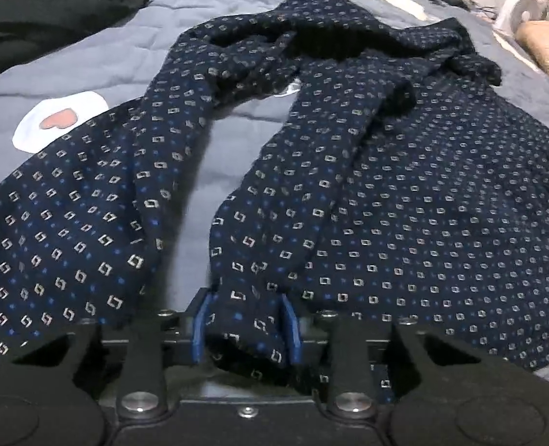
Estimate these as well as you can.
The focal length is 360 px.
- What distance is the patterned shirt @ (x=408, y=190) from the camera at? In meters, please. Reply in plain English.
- The patterned shirt @ (x=408, y=190) sits 0.243 meters from the camera.
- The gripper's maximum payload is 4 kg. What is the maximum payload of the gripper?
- The gripper's maximum payload is 4 kg.
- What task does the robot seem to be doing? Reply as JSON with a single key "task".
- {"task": "handling a piece of clothing on a bed, possibly to fold or straighten it"}
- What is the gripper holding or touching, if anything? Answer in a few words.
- Dark patterned fabric
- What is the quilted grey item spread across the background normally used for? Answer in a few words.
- Covering a bed
